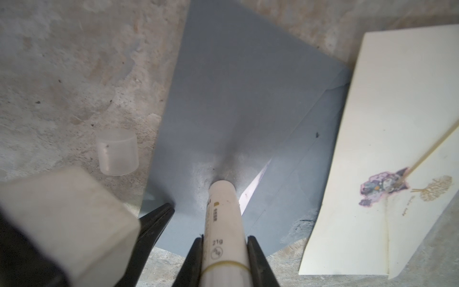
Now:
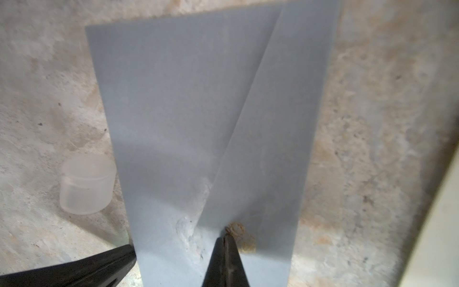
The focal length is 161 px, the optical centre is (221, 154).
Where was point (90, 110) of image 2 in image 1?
[94, 84]
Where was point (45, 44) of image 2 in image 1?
[39, 23]
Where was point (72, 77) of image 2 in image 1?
[73, 54]
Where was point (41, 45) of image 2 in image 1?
[36, 23]
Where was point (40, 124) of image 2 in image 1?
[38, 102]
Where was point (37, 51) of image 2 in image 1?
[31, 30]
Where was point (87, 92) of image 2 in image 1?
[90, 68]
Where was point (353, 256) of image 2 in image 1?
[302, 167]
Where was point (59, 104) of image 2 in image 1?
[60, 81]
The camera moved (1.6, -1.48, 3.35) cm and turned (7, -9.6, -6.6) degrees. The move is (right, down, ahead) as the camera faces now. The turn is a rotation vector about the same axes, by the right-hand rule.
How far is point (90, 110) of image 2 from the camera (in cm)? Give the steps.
Same point in image 1: (94, 84)
Lens distortion: small
With the camera's turn undone = (94, 84) rotated by (-7, 9.6, 6.6) degrees = (144, 101)
Shift in x = 144 - 90 = 54 px
Pixels from centre = 144 - 221 = -77 px
Depth = (focal length * move right - pixels from centre * move ahead) / shift = (161 * 1.6 - (-77) * 3.35) / 54 = (257.6 - (-257.95)) / 54 = 515.55 / 54 = 9.5 cm
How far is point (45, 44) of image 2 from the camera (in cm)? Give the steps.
Same point in image 1: (39, 23)
Lens distortion: small, but non-square pixels can throw off triangulation
Estimated depth ≈ 9.1 cm
